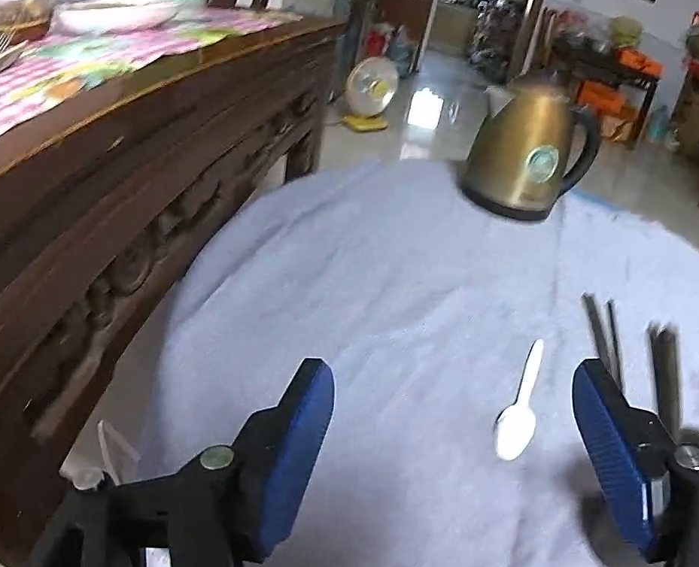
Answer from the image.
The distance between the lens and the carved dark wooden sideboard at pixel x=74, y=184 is 27 centimeters.
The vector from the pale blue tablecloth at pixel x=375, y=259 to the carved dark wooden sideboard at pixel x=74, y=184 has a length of 36 centimeters.
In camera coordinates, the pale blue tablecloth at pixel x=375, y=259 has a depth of 55 centimeters.
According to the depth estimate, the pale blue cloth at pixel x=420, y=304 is 50 centimeters from the camera.
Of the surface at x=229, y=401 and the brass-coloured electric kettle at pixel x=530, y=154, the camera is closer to the surface at x=229, y=401.
